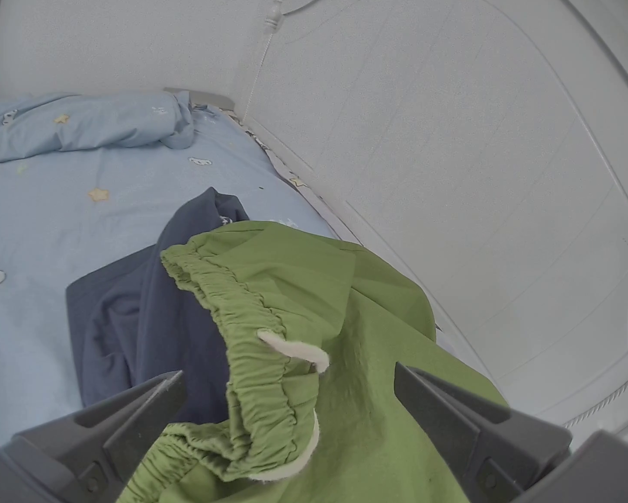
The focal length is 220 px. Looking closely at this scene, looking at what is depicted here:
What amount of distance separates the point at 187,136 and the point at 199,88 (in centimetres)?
100.8

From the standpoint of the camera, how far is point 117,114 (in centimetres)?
32.8

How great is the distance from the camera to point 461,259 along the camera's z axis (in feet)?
0.987

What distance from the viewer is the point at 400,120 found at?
346mm

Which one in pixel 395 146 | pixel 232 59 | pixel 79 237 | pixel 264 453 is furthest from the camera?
pixel 232 59

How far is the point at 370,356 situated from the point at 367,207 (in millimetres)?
314

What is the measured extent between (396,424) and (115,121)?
650mm

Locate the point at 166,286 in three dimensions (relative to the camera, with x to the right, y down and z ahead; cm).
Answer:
(-13.2, 3.1, 17.2)

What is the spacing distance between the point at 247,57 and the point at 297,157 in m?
0.927

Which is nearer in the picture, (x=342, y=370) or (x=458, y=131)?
(x=342, y=370)

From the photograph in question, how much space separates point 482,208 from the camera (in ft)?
0.894

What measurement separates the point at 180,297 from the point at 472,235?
1.209 ft

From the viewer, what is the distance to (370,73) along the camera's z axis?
37.2 cm

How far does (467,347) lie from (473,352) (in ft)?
0.041

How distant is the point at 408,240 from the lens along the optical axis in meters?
0.364

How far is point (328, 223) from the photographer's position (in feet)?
1.474

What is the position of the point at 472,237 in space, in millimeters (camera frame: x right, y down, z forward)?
(226, -22, 287)

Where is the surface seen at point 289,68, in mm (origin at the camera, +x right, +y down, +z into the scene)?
(-59, -558, 569)

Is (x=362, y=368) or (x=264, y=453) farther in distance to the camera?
(x=362, y=368)

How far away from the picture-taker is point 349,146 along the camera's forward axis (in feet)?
1.442

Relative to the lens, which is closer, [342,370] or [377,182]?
[342,370]

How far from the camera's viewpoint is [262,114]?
71.7 centimetres

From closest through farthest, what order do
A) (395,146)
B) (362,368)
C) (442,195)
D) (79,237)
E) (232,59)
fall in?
(362,368), (79,237), (442,195), (395,146), (232,59)
